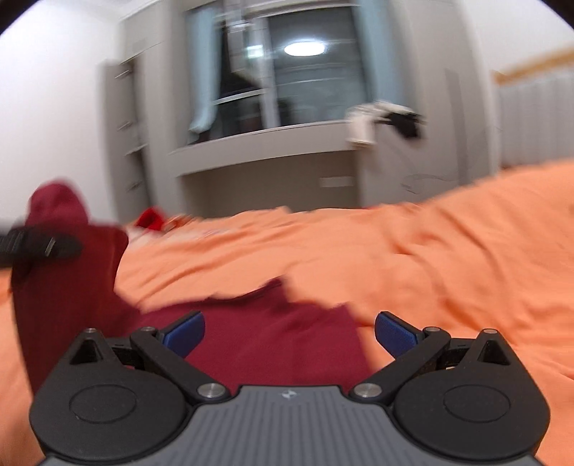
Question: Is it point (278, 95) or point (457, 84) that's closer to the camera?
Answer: Point (457, 84) is the nearer one.

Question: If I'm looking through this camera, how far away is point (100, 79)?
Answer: The depth is 1.46 metres.

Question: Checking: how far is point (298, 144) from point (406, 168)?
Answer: Roughly 0.73 metres.

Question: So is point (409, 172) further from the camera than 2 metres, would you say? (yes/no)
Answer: No.

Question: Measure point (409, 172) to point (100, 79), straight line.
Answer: I'd say 2.58 metres.

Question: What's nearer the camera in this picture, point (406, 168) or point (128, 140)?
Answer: Point (406, 168) sits closer.

